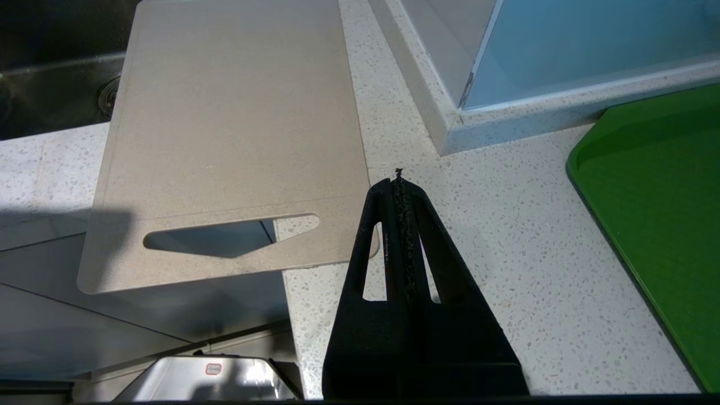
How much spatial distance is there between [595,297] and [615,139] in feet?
0.537

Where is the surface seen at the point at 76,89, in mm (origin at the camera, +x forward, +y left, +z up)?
(677, 539, 223)

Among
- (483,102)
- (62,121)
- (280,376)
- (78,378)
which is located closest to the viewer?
(483,102)

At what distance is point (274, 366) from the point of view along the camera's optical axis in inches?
33.28

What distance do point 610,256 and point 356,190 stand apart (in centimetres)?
23.2

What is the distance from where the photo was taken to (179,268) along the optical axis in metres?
0.302

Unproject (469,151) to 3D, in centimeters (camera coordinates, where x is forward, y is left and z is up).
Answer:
(36.2, -10.7, 5.5)

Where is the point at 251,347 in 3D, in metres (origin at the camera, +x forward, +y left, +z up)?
(1.103, 0.336, -0.426)

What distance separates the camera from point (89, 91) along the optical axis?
0.675 m

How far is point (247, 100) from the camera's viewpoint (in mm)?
382

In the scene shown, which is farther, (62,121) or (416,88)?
(62,121)

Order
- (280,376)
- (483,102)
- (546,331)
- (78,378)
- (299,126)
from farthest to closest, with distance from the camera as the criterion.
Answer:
1. (78,378)
2. (280,376)
3. (299,126)
4. (483,102)
5. (546,331)

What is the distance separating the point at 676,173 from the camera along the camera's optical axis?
0.357 m

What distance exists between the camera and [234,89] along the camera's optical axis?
0.389 metres

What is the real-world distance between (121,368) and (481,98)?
1.198 metres

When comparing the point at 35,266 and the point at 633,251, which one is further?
the point at 35,266

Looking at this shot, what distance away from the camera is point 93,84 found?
0.683 m

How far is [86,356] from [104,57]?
66.0 centimetres

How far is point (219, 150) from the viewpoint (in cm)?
35.3

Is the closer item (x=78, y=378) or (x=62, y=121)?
(x=62, y=121)

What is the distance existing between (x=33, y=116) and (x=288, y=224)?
64.7cm

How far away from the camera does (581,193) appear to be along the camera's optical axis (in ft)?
1.119

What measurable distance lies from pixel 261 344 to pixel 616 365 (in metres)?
1.015
